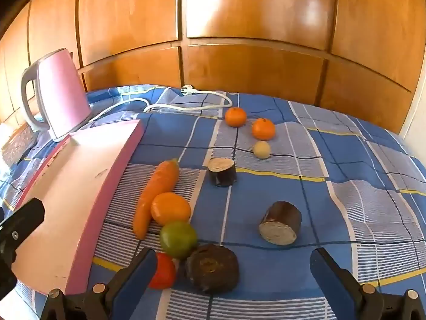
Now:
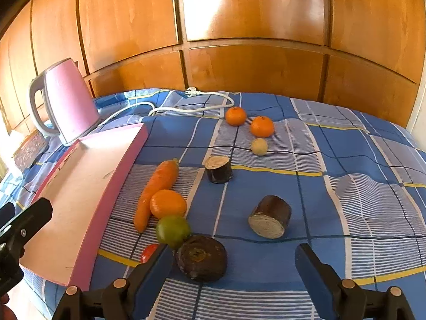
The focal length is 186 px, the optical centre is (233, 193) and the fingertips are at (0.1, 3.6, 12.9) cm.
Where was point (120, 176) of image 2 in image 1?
[115, 176]
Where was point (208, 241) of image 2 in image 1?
[219, 250]
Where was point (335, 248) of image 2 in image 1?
[342, 254]
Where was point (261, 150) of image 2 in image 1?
[264, 153]
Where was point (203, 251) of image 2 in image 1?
[215, 261]
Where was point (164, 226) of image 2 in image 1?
[170, 233]
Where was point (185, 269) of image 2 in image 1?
[196, 281]
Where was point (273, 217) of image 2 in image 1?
[286, 224]
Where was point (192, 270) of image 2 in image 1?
[204, 281]
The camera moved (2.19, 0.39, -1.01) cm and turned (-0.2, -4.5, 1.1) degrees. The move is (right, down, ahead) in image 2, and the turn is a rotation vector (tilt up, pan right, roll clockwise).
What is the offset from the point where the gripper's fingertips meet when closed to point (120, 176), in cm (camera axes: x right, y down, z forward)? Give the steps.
Match in image 1: (115, 176)
Lens distortion: significant, but it mostly cancels in the depth
Without the rotation = (115, 176) rotated by (0.2, 4.5, -1.1) degrees = (134, 178)
Disparity in x = 134 - 120 = 14 px
Pixels from centre = 134 - 233 = -99 px
Depth = (focal length · move right - pixels from centre · move ahead) / disparity = (186 · 2.19 - (-99) · (-1.01)) / 14 = (407.34 - 99.99) / 14 = 307.35 / 14 = 22.0 cm
Right of the camera ≈ -15.4 cm
Down from the camera ≈ -2.3 cm
Offset = (right, down, depth) - fingertips = (-15.4, -2.3, 22.0) - (0.1, 3.6, 12.9) = (-15.5, -5.9, 9.1) cm
Would closing now pinch that exact spot? no
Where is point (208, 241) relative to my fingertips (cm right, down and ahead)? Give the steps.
Match in image 1: (219, 250)
Lens distortion: small
Without the rotation = (219, 250) rotated by (0.2, 4.5, -1.1) degrees = (235, 249)
Disparity in x = 235 - 208 = 27 px
Pixels from centre = 235 - 233 = 2 px
Depth = (focal length · move right - pixels from centre · move ahead) / disparity = (186 · 2.19 - 2 · (-1.01)) / 27 = (407.34 - (-2.02)) / 27 = 409.36 / 27 = 15.2 cm
Right of the camera = (x - centre x) · depth / focal length = (208 - 233) · 15.2 / 186 = -2.0 cm
Down from the camera = (y - centre y) · depth / focal length = (241 - 193) · 15.2 / 186 = 3.9 cm
Offset = (right, down, depth) - fingertips = (-2.0, 3.9, 15.2) - (0.1, 3.6, 12.9) = (-2.1, 0.3, 2.3) cm
Would closing now pinch that exact spot? no
